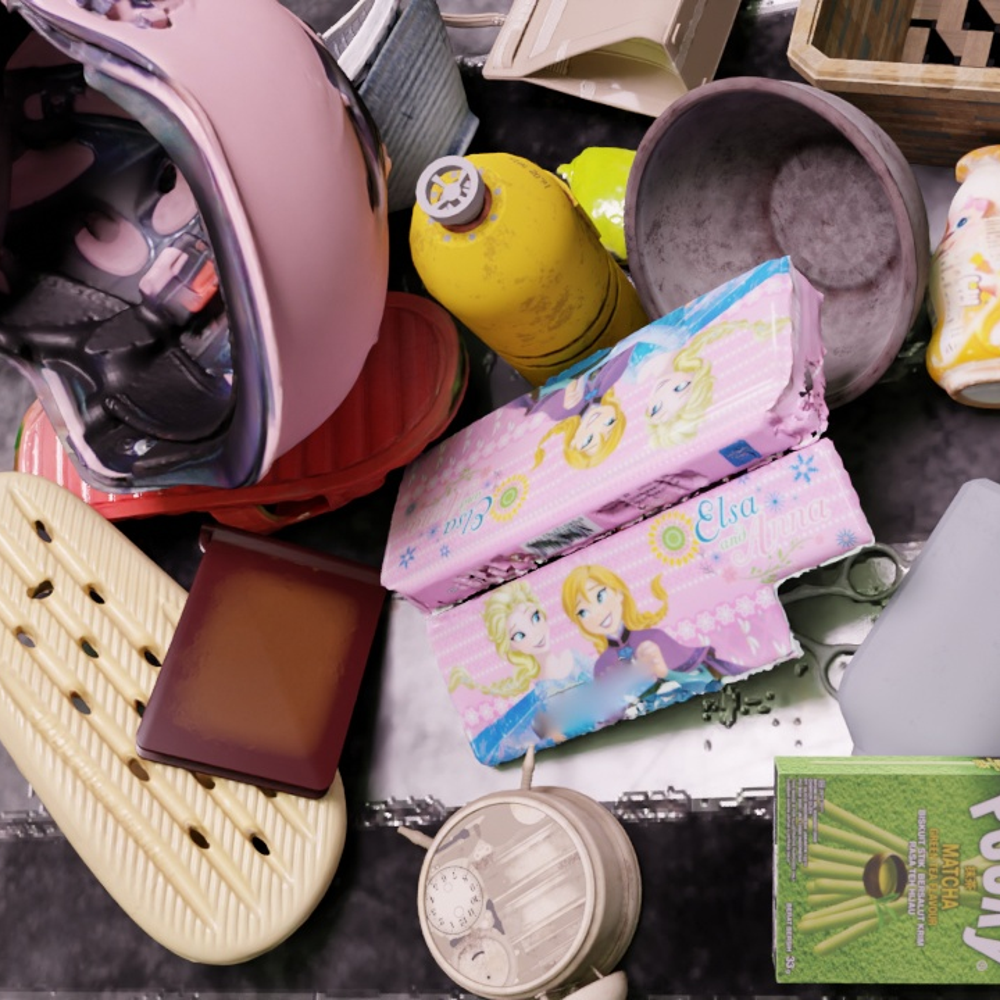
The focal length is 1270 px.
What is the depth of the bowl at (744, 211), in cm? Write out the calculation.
Opposite edges: (828, 92), (828, 403)
Real size across the view ~ 13.7 cm
Size in the image = 403 - 92 = 311 px
Depth = focal length * real size / size in the image = 1270 * 13.7 / 311 = 55.9 cm
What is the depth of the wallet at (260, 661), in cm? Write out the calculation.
Opposite edges: (293, 546), (230, 779)
Real size across the view ~ 11.2 cm
Size in the image = sqrt((293 - 230)**2 + (779 - 546)**2) = 241 px
Depth = focal length * real size / size in the image = 1270 * 11.2 / 241 = 59.0 cm
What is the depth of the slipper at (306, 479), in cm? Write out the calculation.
Opposite edges: (14, 468), (458, 330)
Real size across the view ~ 23.3 cm
Size in the image = sqrt((458 - 14)**2 + (468 - 330)**2) = 465 px
Depth = focal length * real size / size in the image = 1270 * 23.3 / 465 = 63.6 cm
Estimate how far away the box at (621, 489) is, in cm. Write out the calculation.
Opposite edges: (383, 583), (820, 348)
Real size across the view ~ 20.9 cm
Size in the image = sqrt((820 - 383)**2 + (583 - 348)**2) = 496 px
Depth = focal length * real size / size in the image = 1270 * 20.9 / 496 = 53.5 cm
